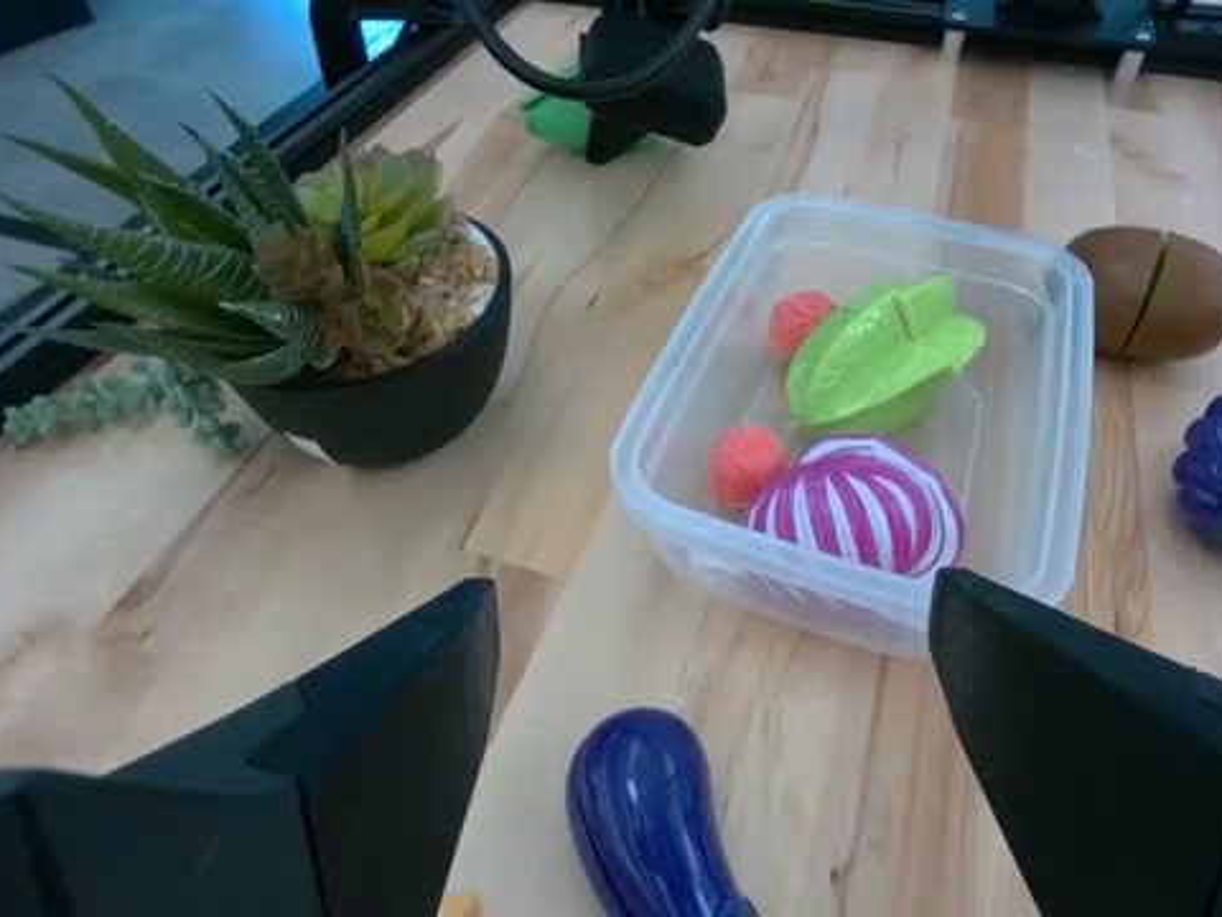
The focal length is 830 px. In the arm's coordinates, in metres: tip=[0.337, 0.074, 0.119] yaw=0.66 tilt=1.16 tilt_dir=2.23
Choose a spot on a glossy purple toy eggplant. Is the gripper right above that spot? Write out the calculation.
Glossy purple toy eggplant: pixel (640, 775)
Going straight down, the gripper lands at: (676, 886)
Gap right in the picture ≈ -0.009 m
Gap up in the picture ≈ 0.023 m
Picture right, in the arm's axes = (cos(yaw), sin(yaw)) = (cos(0.66), sin(0.66)) = (0.790, 0.613)
Picture up, in the arm's axes = (-sin(yaw), cos(yaw)) = (-0.613, 0.790)
Move = gap right × picture right + gap up × picture up = -0.009 × (0.790, 0.613) + 0.023 × (-0.613, 0.790) = (-0.021, 0.013) m
New position = tip + move = (0.337, 0.074) + (-0.021, 0.013) = (0.316, 0.087) m
Length of the move = √((-0.021)² + 0.013²) = 0.025 m
Lined up (within 0.02 m)? 0.025 ≥ 0.02, so no
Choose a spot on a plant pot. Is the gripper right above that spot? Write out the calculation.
Plant pot: pixel (375, 421)
Going straight down, the gripper lands at: (676, 886)
Gap right in the picture ≈ -0.091 m
Gap up in the picture ≈ 0.132 m
Picture right, in the arm's axes = (cos(yaw), sin(yaw)) = (cos(0.66), sin(0.66)) = (0.790, 0.613)
Picture up, in the arm's axes = (-sin(yaw), cos(yaw)) = (-0.613, 0.790)
Move = gap right × picture right + gap up × picture up = -0.091 × (0.790, 0.613) + 0.132 × (-0.613, 0.790) = (-0.153, 0.048) m
New position = tip + move = (0.337, 0.074) + (-0.153, 0.048) = (0.184, 0.122) m
Length of the move = √((-0.153)² + 0.048²) = 0.160 m
Lined up (within 0.02 m)? 0.160 ≥ 0.02, so no
